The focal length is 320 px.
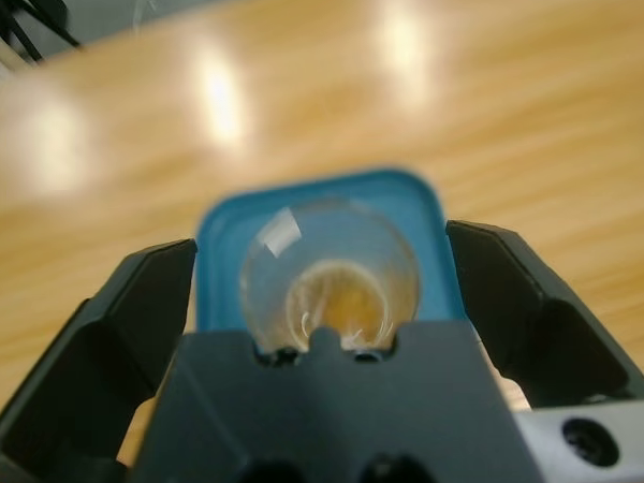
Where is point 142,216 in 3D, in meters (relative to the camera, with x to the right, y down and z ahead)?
(-0.141, -0.019, 0.251)

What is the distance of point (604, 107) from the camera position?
23.4 cm

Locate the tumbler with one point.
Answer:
[328, 274]

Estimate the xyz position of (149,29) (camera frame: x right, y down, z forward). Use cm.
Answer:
(-16.7, -20.5, 31.9)

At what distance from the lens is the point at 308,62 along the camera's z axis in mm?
280

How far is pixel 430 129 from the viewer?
245mm

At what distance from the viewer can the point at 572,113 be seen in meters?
0.235

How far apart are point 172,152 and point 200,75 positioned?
0.079 metres

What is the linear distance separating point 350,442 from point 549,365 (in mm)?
60

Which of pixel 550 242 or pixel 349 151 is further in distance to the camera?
pixel 349 151

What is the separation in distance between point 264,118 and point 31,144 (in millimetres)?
219

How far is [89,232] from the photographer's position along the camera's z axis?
254 millimetres

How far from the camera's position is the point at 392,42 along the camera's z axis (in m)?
0.277

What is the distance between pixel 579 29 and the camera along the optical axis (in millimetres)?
259

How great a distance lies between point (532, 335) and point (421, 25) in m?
0.290

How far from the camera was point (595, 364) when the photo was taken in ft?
0.203

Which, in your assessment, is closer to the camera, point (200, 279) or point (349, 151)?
point (200, 279)

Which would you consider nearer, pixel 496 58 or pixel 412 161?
pixel 412 161
